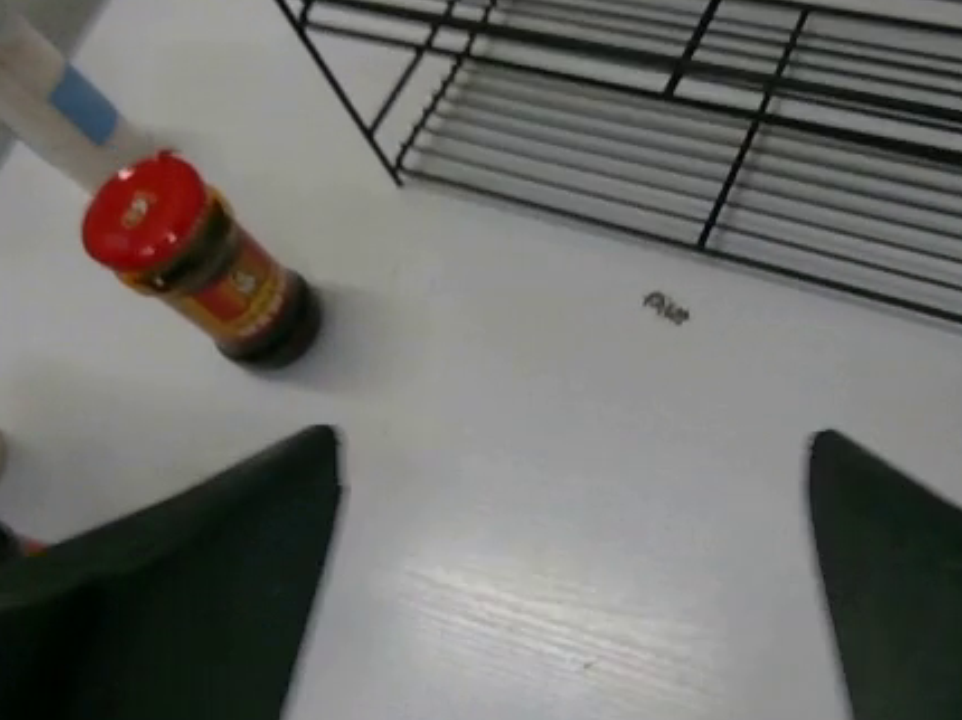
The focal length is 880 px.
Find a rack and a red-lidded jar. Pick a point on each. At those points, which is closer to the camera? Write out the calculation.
Rack: at (920, 72), depth ≈ 51.9 cm
Red-lidded jar: at (159, 224), depth ≈ 41.7 cm
Comparison: 41.7 < 51.9
Closer to the camera: red-lidded jar
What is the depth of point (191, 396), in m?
0.532
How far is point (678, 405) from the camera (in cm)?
46.4
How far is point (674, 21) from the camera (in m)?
0.580
